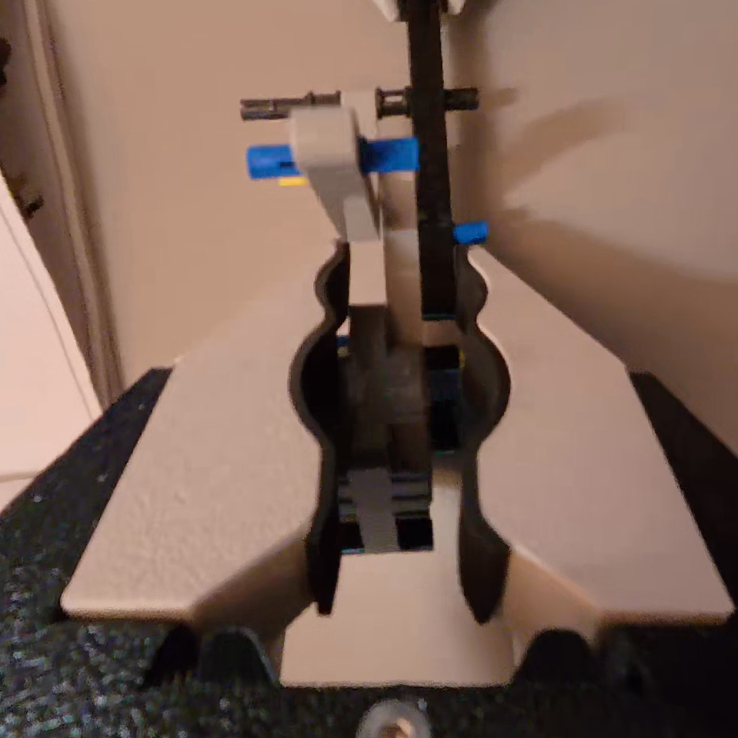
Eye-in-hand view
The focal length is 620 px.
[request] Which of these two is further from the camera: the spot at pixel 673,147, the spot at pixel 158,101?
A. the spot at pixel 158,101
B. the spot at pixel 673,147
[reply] A
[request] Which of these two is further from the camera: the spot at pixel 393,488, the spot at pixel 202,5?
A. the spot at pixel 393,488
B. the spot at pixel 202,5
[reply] B
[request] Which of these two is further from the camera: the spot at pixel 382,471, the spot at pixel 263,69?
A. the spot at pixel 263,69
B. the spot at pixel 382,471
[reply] A
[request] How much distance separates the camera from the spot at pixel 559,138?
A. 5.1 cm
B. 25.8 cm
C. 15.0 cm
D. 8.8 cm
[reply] C
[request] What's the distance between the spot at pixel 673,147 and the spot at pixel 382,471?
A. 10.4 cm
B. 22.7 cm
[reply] A
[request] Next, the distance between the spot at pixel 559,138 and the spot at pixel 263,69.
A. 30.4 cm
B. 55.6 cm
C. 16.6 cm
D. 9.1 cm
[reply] D
